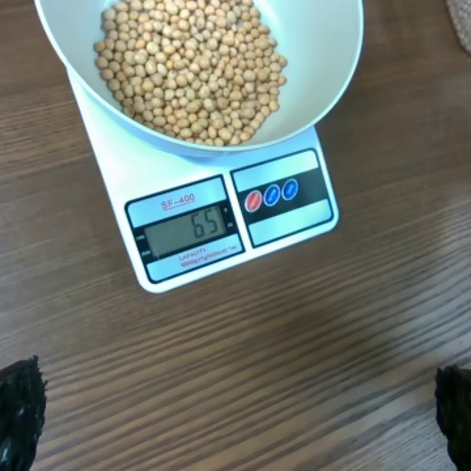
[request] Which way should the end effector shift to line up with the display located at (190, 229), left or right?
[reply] It's left for the display located at (190, 229).
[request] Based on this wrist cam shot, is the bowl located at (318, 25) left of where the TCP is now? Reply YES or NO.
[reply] NO
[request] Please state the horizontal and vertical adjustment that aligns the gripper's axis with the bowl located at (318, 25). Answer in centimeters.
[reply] In the tool frame, pointing the fingers straight at the bowl located at (318, 25) calls for a shift of 4.2 cm to the right and 7.4 cm up.
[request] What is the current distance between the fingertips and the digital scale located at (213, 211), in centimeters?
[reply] I estimate 20.0 cm.
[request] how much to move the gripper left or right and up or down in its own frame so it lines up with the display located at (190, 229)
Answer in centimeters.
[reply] To center the display located at (190, 229) on the tool axis, the gripper moves 4.0 cm to the left and 4.8 cm down.
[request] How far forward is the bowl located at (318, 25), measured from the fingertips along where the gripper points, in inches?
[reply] About 8.9 in along the axis.
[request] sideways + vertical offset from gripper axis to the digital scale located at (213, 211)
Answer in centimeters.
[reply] You'd move 2.5 cm to the left and 3.9 cm down.
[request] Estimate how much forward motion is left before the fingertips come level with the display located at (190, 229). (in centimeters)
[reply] 18.5 cm more.
